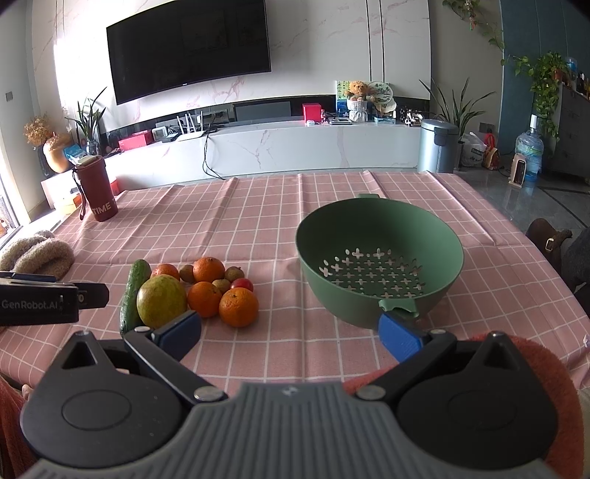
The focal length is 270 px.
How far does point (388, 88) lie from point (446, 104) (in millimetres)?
525

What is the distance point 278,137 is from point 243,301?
1.607 m

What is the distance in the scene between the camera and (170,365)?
0.067m

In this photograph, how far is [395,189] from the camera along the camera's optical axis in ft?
1.925

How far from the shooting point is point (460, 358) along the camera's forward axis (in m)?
0.073

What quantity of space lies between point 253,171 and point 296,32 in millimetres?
1057

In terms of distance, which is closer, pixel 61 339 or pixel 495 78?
pixel 61 339

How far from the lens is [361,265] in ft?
1.263

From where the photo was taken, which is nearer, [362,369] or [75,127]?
[362,369]

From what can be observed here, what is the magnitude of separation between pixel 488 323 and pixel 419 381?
0.305m

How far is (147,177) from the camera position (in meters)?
1.825

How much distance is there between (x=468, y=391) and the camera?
0.050 metres

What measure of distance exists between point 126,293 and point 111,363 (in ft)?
1.018

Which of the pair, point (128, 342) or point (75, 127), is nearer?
point (128, 342)

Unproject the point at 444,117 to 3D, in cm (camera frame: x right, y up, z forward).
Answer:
(112.2, 96.0, 163.3)

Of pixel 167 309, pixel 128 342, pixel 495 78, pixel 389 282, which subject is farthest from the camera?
pixel 495 78

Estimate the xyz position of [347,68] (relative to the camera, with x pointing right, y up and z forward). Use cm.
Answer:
(39.7, 126.8, 162.4)

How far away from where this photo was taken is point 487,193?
148.6 centimetres

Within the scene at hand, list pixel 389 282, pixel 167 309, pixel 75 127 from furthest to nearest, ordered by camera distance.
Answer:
pixel 75 127, pixel 389 282, pixel 167 309

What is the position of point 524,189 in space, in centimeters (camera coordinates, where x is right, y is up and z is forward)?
(183.6, 46.5, 155.2)

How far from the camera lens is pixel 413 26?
137.7 centimetres

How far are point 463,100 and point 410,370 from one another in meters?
2.435

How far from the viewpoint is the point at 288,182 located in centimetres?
65.1
